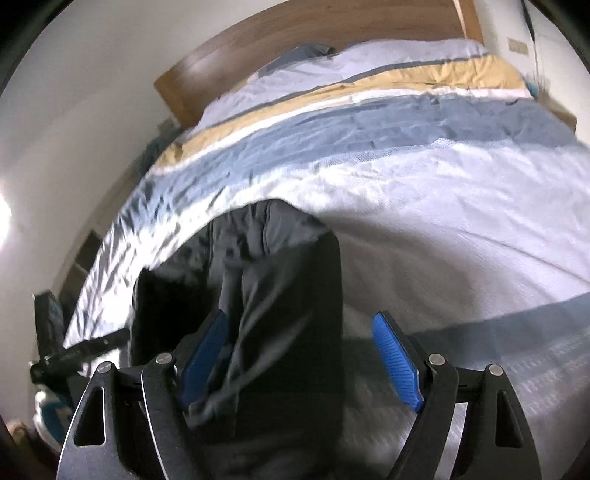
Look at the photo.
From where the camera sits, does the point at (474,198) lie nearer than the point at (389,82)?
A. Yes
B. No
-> A.
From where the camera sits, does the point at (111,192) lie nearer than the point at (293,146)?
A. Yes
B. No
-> B.
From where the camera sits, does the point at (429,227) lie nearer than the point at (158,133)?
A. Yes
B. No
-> A.
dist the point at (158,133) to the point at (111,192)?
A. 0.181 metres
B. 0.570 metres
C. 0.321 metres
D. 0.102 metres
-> B.
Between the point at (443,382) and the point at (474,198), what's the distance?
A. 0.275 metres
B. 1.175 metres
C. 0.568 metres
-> A.
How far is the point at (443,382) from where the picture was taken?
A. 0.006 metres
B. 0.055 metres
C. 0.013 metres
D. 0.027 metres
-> B.
